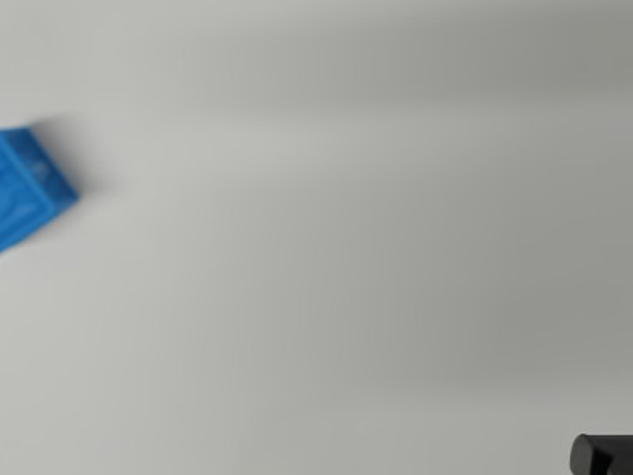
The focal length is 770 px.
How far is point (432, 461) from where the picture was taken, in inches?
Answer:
19.5 in.
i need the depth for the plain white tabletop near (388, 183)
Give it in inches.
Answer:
18.4 in.
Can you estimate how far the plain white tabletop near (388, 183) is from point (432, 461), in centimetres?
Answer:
18.0 cm.
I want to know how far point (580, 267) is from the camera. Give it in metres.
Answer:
0.482 m.
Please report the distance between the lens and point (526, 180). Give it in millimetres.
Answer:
472 mm.
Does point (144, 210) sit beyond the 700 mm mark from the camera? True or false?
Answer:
False.
